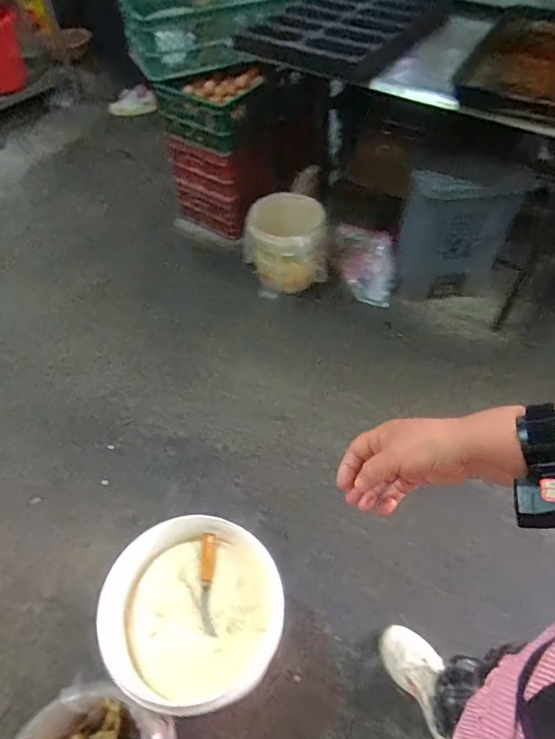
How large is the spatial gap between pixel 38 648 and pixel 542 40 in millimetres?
1984

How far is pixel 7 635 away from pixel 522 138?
1842 mm

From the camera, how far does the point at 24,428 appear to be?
4.961 ft

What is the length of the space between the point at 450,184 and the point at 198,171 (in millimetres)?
941

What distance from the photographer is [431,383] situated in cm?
174.9

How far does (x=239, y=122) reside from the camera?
6.158 feet

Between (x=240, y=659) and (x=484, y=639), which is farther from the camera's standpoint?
(x=484, y=639)

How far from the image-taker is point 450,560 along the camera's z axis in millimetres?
1212

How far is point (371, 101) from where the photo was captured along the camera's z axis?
1.305 m

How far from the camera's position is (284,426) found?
1449mm

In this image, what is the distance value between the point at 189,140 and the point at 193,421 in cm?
103.8

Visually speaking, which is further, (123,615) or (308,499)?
(308,499)

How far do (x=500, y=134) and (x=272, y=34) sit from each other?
640 millimetres

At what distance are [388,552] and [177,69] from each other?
66.81 inches

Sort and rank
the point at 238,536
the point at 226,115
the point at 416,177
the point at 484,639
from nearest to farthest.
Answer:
the point at 238,536 → the point at 484,639 → the point at 416,177 → the point at 226,115

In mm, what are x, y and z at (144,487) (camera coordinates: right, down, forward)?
(-374, 332, 1362)

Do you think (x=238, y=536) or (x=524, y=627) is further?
(x=524, y=627)

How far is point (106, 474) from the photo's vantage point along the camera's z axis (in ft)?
4.563

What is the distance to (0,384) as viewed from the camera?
162.9 cm

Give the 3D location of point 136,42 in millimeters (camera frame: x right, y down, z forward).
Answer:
(-479, -1112, 1645)

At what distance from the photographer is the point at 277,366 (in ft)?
5.449

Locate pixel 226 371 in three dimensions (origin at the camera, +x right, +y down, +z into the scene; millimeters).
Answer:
(-169, 6, 1611)

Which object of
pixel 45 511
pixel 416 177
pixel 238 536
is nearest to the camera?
pixel 238 536
